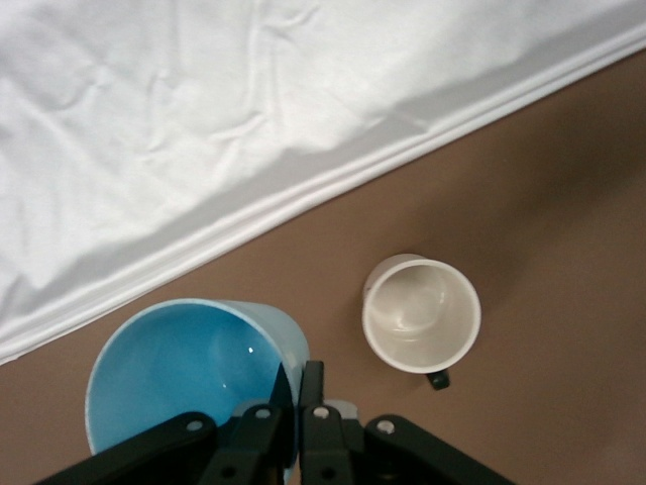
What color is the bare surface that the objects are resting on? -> Brown
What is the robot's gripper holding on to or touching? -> The rim of the blue container
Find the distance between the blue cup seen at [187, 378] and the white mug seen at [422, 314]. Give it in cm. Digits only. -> 27.0
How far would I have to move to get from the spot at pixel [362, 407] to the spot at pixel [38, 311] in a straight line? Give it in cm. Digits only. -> 36.0
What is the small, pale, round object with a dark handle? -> It is a white mug.
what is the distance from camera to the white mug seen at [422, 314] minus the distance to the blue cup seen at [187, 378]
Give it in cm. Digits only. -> 21.7
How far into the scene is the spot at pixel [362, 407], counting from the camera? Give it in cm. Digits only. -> 41.1
